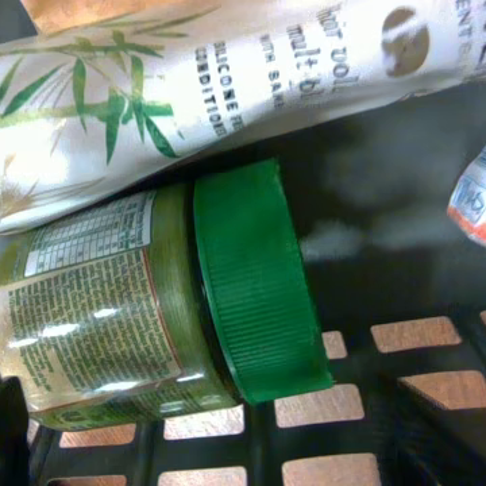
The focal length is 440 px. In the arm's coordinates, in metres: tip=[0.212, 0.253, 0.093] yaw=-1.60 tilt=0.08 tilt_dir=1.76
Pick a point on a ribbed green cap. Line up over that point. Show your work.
Ribbed green cap: pixel (263, 316)
Spot straight below the gripper: (199, 375)
Offset right in the image ≈ 0.015 m
Offset up in the image ≈ 0.015 m
Image right, in the arm's axes = (cos(yaw), sin(yaw)) = (cos(-1.60), sin(-1.60)) = (-0.029, -1.000)
Image up, in the arm's axes = (-sin(yaw), cos(yaw)) = (1.000, -0.029)
Move = offset right × image right + offset up × image up = 0.015 × (-0.029, -1.000) + 0.015 × (1.000, -0.029) = (0.015, -0.015) m
New position = tip + move = (0.212, 0.253) + (0.015, -0.015) = (0.227, 0.238) m
Length of the move = √(0.015² + (-0.015)²) = 0.021 m
Lined up already (within 0.02 m)? 0.021 ≥ 0.02, so no
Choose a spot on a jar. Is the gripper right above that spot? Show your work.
Jar: pixel (153, 326)
Spot straight below the gripper: (199, 375)
Offset right in the image ≈ -0.010 m
Offset up in the image ≈ 0.012 m
Image right, in the arm's axes = (cos(yaw), sin(yaw)) = (cos(-1.60), sin(-1.60)) = (-0.029, -1.000)
Image up, in the arm's axes = (-sin(yaw), cos(yaw)) = (1.000, -0.029)
Move = offset right × image right + offset up × image up = -0.010 × (-0.029, -1.000) + 0.012 × (1.000, -0.029) = (0.012, 0.010) m
New position = tip + move = (0.212, 0.253) + (0.012, 0.010) = (0.224, 0.263) m
Length of the move = √(0.012² + 0.010²) = 0.016 m
Lined up (within 0.02 m)? 0.016 < 0.02, so yes
